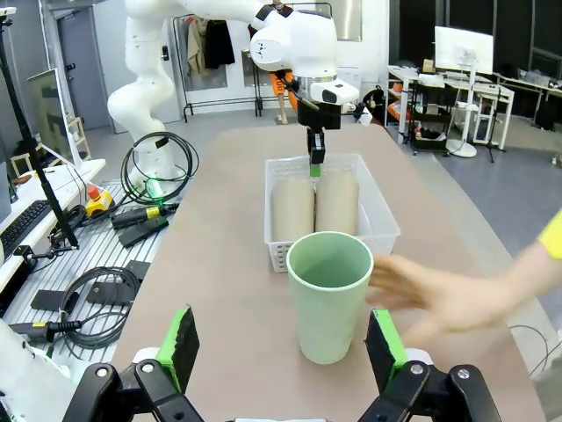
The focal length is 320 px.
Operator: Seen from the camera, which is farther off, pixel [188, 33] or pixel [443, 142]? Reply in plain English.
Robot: Pixel [188, 33] sits farther back.
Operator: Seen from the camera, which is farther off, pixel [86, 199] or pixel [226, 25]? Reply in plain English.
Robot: Pixel [226, 25] sits farther back.
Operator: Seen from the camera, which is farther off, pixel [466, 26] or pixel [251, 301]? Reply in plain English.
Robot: Pixel [466, 26] sits farther back.
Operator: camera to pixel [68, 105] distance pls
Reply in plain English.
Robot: Roughly 3.78 m from the viewpoint.
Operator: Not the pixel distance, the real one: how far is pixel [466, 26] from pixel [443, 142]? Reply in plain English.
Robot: Estimated: 2.26 m.
